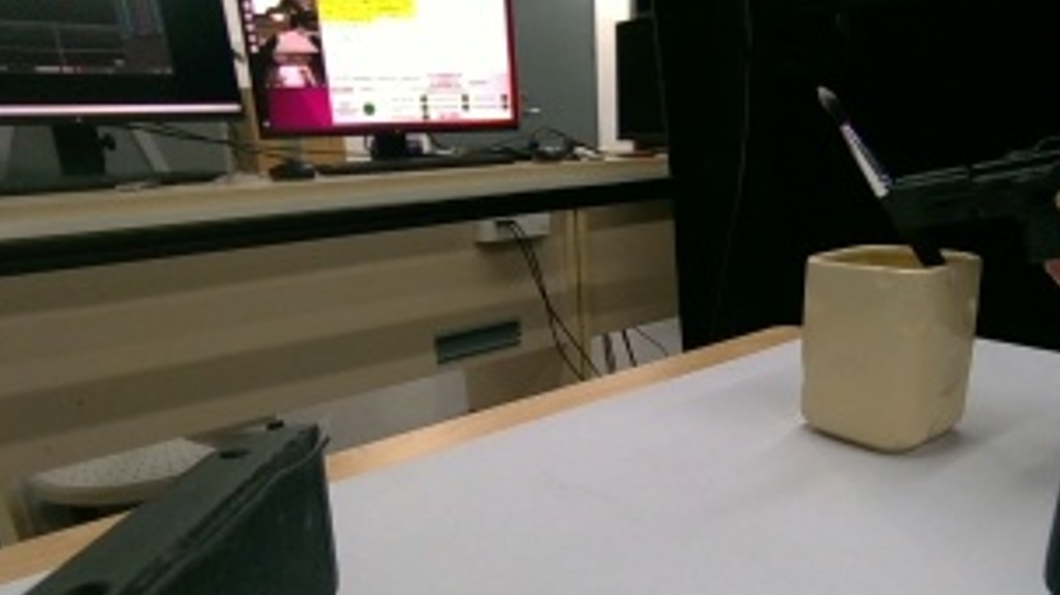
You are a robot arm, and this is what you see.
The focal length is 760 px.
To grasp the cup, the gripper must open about 10 cm.
